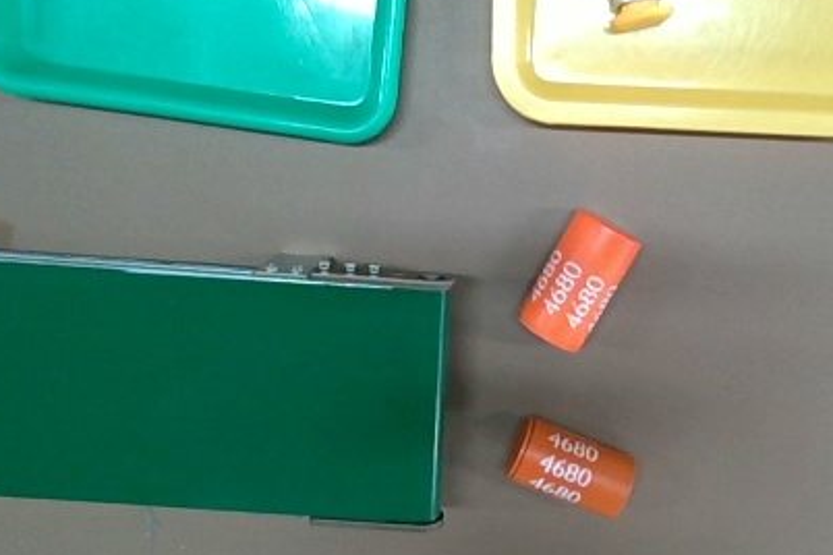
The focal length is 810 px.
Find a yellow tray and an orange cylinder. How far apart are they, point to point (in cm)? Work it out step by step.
Yellow tray: at (821, 48), depth ~ 49.3 cm
Orange cylinder: at (560, 462), depth ~ 53.0 cm
Offset across the image ~ 30.7 cm
Depth offset = 53.0 - 49.3 = 3.7 cm
Distance = sqrt(offset across the image**2 + depth offset**2) = sqrt(30.7**2 + 3.7**2) = 30.9 cm
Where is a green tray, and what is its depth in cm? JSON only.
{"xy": [241, 27], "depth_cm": 48.7}
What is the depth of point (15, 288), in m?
0.456
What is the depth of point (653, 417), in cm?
55.9
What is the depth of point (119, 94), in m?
0.475
